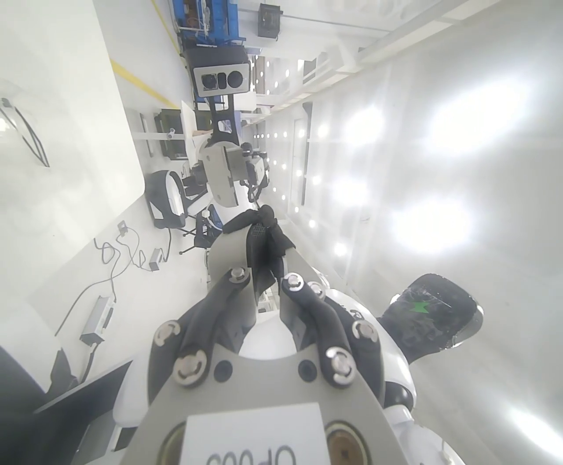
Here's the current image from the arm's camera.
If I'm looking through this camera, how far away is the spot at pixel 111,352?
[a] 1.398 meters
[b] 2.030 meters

[a] 1.398 meters

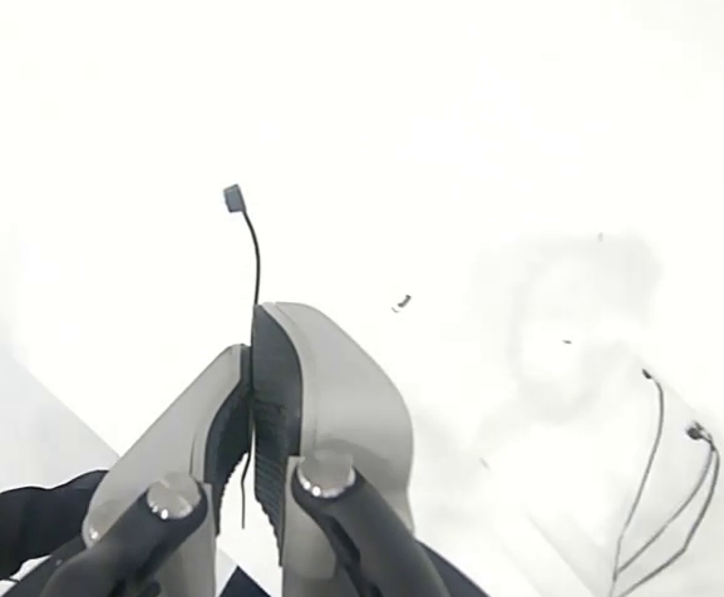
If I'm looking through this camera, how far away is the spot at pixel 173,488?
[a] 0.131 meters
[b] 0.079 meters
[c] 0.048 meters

[b] 0.079 meters

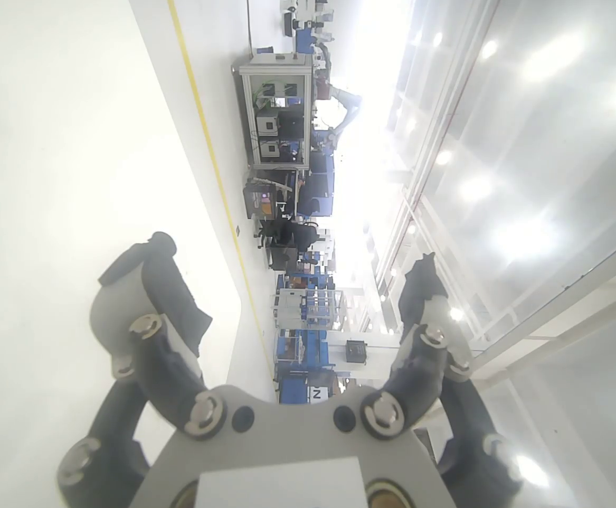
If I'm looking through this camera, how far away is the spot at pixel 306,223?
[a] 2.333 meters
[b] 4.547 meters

[b] 4.547 meters

